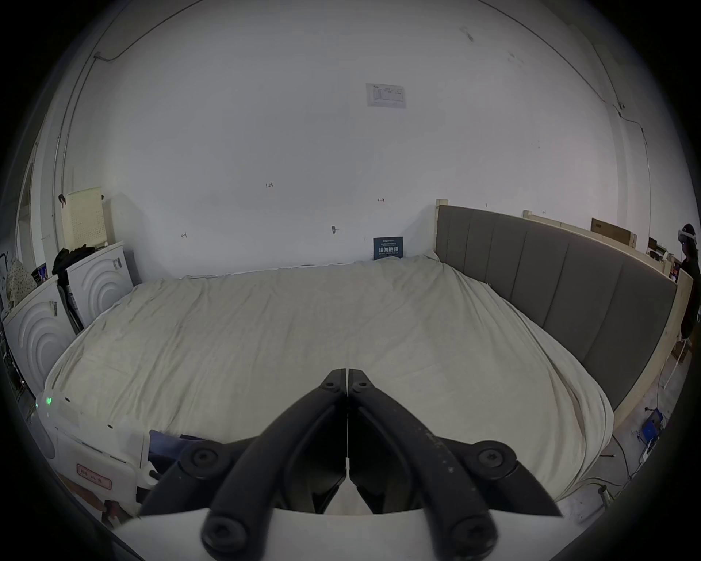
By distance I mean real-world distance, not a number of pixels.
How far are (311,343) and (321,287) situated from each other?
0.34 m

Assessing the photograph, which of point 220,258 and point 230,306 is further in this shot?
point 220,258

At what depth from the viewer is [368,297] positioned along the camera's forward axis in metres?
0.72

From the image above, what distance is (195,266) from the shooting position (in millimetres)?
1111

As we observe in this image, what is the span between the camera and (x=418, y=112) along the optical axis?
2.968 feet

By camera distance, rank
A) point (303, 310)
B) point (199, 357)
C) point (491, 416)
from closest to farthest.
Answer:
point (491, 416), point (199, 357), point (303, 310)

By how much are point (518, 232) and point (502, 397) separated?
482 mm

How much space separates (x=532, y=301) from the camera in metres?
0.45

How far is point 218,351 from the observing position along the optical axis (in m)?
0.46

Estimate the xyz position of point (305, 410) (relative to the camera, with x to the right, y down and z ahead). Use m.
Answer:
(-0.017, 0.049, 0.068)

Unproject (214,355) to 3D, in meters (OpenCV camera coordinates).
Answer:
(-0.358, 0.197, 0.447)

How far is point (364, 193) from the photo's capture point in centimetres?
107.2

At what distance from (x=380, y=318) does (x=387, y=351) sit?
0.14 meters

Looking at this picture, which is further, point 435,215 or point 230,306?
point 435,215

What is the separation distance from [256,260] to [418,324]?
98.7 centimetres

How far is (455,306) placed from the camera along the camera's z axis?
600 mm

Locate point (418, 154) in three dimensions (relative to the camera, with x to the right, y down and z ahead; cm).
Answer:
(39.0, -72.5, 100.8)

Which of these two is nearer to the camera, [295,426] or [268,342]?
[295,426]

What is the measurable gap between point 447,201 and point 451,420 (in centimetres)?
111.9

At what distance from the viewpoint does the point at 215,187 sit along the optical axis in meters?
0.96

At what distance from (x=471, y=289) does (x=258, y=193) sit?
1128 millimetres

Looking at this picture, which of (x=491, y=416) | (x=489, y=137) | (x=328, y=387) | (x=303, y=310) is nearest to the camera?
(x=328, y=387)

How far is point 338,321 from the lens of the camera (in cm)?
59.3
